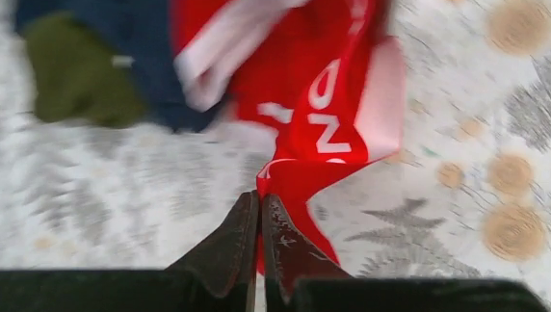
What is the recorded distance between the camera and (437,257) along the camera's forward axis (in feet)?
1.040

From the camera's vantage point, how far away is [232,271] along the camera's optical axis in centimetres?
7.9

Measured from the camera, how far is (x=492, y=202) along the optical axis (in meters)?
0.302

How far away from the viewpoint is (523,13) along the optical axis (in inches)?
11.60

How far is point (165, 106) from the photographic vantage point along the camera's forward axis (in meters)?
0.359

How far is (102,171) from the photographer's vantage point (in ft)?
1.456

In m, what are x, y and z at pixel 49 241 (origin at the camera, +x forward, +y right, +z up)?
(0.475, -0.264, -0.100)

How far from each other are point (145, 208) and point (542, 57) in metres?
0.367

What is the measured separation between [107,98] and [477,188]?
1.048 feet

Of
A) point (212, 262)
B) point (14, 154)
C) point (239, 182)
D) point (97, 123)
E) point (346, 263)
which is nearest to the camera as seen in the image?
point (212, 262)

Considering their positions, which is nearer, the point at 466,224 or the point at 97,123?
the point at 466,224

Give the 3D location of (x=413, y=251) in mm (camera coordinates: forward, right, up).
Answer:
(323, 107, -74)

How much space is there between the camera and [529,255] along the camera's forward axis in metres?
0.294

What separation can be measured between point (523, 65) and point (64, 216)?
471 millimetres

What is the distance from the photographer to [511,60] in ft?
0.976

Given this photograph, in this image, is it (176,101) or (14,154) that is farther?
(14,154)

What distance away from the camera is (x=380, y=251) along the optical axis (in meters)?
0.333

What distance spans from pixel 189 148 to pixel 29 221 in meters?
0.245

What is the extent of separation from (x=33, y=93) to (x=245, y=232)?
39.5 centimetres

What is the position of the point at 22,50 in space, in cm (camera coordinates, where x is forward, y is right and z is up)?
(39.0, -24.4, 10.2)

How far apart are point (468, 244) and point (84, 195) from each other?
385 mm

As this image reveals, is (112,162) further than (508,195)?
Yes

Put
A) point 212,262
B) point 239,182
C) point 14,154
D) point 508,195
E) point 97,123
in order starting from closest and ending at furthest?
point 212,262, point 508,195, point 239,182, point 97,123, point 14,154
